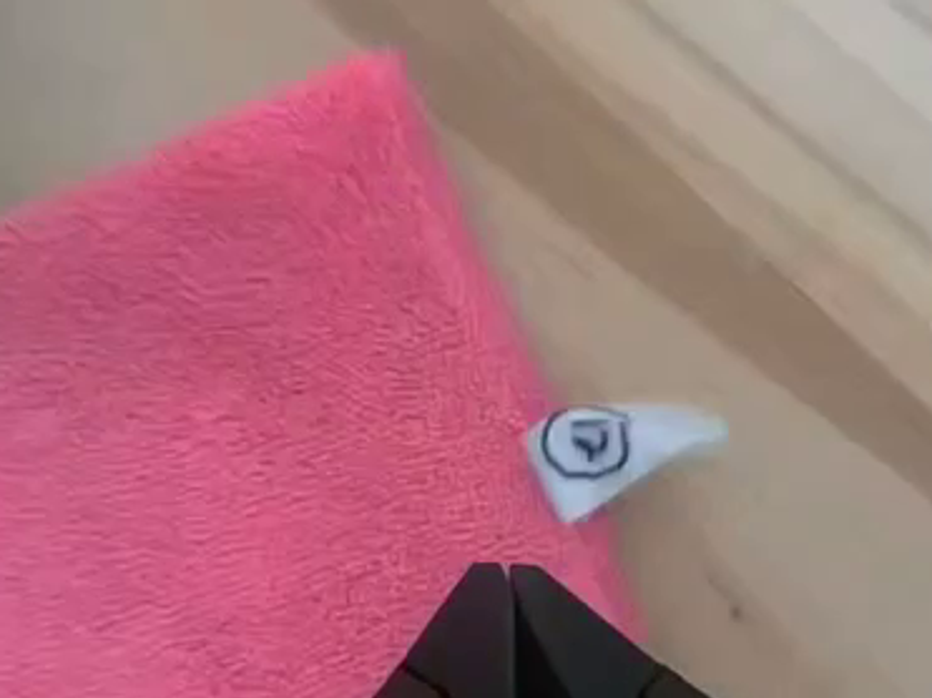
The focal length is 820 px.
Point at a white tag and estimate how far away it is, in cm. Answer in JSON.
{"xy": [594, 448], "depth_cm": 17.3}
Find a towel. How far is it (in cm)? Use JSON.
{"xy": [86, 485], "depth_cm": 18.0}
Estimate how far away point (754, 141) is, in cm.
18.0
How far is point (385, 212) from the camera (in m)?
0.18
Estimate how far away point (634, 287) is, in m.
0.18
